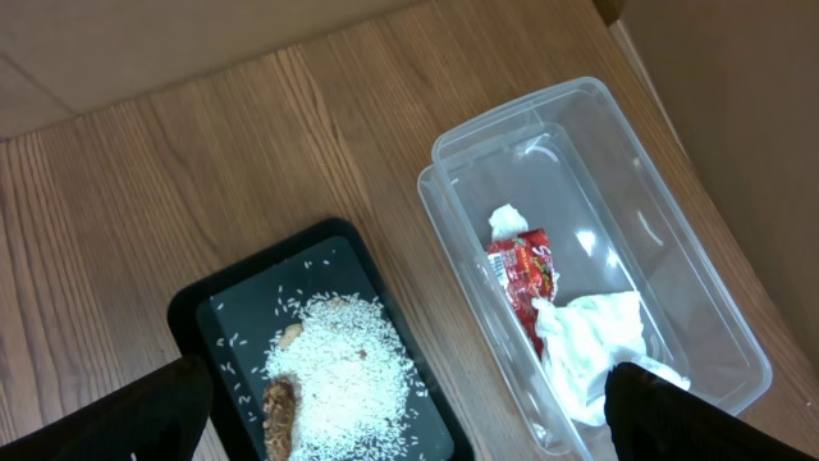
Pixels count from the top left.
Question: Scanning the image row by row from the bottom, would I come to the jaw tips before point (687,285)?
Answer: yes

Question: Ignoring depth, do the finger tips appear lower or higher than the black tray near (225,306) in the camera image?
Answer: lower

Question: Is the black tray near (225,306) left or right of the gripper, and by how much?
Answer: left by 7.1 in

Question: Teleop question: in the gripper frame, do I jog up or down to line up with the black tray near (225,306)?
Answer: down

